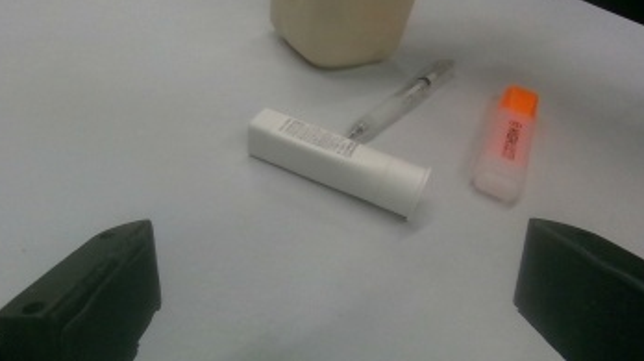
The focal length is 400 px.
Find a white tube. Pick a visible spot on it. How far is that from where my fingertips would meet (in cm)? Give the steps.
Where the fingertips would meet: at (332, 237), depth ~ 11.4 cm
White tube: at (291, 143), depth ~ 19.2 cm
Ahead = object depth - fingertip depth = 19.2 - 11.4 = 7.8 cm
Right of the fingertips ~ -1.3 cm
Down from the fingertips ~ -4.0 cm
Distance = sqrt(ahead**2 + right**2 + down**2) = sqrt(7.8**2 + (-1.3)**2 + (-4.0)**2) = 8.9 cm
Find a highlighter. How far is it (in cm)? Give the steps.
Position in the image: (500, 169)
Edges: (488, 136), (530, 150)
Span in pixels = sqrt((530 - 488)**2 + (150 - 136)**2) = 44 px
Real span ~ 2.5 cm
Distance from the camera = focal length * real span / span in pixels = 400 * 2.5 / 44 = 22.7 cm
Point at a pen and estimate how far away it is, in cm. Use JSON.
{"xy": [426, 80], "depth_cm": 28.0}
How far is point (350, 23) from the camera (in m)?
0.253
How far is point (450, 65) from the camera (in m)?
0.305
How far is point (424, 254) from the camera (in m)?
0.181
